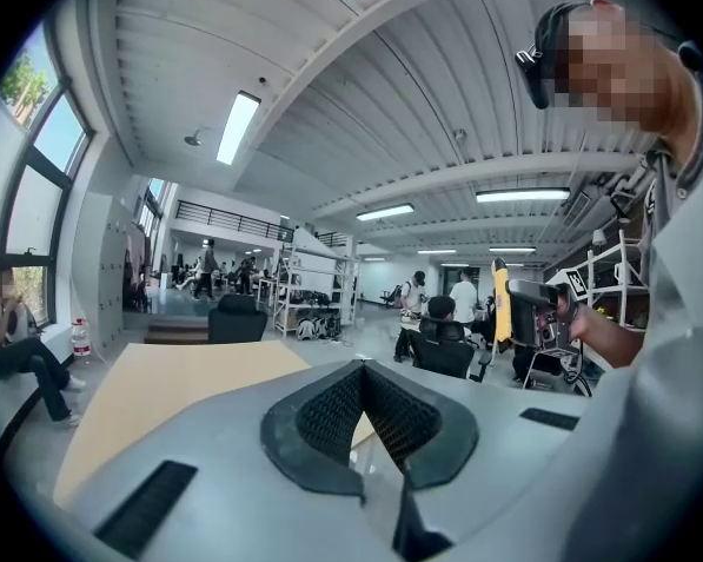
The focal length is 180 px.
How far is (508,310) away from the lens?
0.725 ft

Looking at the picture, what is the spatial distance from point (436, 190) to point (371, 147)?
1.297 m

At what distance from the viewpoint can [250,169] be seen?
2378mm

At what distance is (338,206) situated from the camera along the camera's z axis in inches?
133.40

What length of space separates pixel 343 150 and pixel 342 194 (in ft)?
3.952

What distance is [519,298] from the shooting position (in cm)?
21.8

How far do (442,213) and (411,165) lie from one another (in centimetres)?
159.1

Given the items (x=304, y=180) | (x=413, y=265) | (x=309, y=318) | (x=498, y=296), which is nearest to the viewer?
(x=498, y=296)

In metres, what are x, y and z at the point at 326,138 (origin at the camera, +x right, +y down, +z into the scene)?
(-0.305, -1.660, 1.763)

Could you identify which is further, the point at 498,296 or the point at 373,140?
the point at 373,140

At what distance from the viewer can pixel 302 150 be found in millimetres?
1985

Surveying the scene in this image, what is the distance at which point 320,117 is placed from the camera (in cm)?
145.1

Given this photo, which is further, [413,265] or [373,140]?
[413,265]

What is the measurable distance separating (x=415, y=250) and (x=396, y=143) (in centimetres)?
323.7

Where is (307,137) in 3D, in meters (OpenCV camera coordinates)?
(-0.529, -1.683, 1.752)

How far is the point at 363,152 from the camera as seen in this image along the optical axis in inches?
76.80

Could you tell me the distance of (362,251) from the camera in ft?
16.413

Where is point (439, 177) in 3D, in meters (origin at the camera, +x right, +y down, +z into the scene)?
(1.167, -1.394, 2.039)

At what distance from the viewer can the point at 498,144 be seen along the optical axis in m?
1.289

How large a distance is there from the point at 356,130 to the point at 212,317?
2287mm

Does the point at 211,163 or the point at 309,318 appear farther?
the point at 309,318

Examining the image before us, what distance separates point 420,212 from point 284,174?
265.8cm

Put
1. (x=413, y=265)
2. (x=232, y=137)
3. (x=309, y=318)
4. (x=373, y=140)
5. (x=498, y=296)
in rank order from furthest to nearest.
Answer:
(x=413, y=265) > (x=309, y=318) > (x=373, y=140) > (x=232, y=137) > (x=498, y=296)
